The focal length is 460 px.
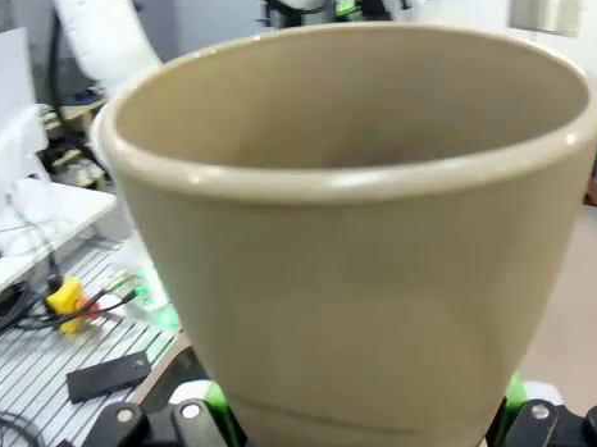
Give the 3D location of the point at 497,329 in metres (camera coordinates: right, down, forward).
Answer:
(0.030, 0.017, 0.065)

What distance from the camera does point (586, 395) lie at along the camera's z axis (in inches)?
16.10

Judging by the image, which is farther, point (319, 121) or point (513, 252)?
point (319, 121)

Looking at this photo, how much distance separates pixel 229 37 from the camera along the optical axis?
387.4 centimetres

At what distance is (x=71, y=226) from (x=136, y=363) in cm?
45.7

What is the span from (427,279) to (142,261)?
78.1 cm

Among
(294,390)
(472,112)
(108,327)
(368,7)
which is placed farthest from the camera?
(108,327)

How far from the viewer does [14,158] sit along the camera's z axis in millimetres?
941

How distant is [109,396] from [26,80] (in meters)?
0.989

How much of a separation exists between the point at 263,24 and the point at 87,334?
3510 millimetres

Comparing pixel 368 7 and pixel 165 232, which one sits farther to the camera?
pixel 368 7

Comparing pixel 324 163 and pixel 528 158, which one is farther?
pixel 324 163

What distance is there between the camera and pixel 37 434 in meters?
0.555

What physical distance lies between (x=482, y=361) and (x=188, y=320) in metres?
0.049

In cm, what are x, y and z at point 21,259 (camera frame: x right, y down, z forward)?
(-60.7, 7.9, 87.5)

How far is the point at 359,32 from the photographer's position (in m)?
0.101

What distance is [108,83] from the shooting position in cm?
64.5

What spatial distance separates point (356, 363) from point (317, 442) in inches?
1.11

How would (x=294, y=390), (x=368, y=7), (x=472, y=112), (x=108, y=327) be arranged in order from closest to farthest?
(x=294, y=390) → (x=472, y=112) → (x=368, y=7) → (x=108, y=327)

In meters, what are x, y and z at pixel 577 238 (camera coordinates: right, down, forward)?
(0.474, 0.028, 0.684)

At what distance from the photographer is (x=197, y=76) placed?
3.62 inches

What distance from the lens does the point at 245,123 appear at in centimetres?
10.3

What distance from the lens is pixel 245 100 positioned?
0.101 metres
